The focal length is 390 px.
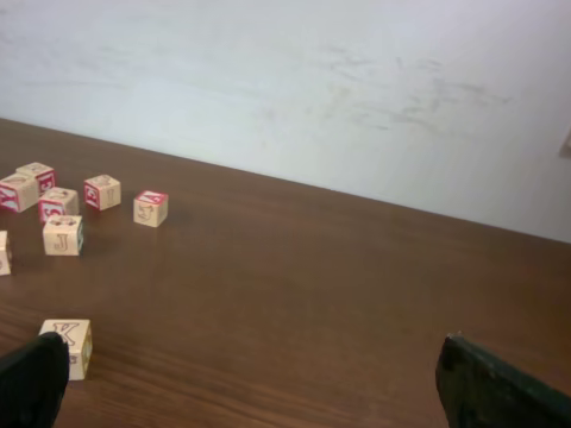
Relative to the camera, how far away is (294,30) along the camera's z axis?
533mm

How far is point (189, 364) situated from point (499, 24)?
0.539 meters

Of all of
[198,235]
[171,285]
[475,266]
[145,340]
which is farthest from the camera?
[475,266]

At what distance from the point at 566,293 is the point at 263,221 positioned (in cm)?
38.5

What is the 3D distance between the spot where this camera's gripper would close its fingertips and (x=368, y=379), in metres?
0.255

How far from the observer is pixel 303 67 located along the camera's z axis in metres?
0.554

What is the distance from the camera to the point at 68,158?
1.816ft

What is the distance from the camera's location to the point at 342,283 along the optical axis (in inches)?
16.64

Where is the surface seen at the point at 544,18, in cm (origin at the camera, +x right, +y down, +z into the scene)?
(31.7, -24.1, 50.0)

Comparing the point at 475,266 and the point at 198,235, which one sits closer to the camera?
the point at 198,235

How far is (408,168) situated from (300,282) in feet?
0.981

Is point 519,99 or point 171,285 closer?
point 171,285

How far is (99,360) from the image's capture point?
0.274m

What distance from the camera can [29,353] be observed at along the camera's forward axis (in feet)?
0.247

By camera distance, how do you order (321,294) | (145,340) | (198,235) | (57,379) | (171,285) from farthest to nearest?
(198,235)
(321,294)
(171,285)
(145,340)
(57,379)

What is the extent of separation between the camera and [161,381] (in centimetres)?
27.2

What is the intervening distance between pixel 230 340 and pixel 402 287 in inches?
8.43

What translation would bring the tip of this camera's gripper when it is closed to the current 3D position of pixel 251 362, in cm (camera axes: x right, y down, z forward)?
(-1.9, 8.3, 21.1)

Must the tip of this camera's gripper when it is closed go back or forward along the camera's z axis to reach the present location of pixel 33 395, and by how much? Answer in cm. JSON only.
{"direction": "back", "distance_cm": 1.8}

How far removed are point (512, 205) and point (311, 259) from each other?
0.366 meters

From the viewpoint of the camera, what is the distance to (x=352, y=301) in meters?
0.400

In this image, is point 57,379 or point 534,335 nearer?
point 57,379

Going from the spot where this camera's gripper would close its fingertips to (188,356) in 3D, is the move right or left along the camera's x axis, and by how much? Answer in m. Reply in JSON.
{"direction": "left", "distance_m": 0.067}

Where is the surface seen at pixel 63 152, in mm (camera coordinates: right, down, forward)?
(-343, -95, 566)

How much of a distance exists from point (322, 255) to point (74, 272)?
27.0 cm

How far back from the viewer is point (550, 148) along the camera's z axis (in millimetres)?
574

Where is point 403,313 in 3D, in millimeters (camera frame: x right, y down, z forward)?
(118, 100, 400)
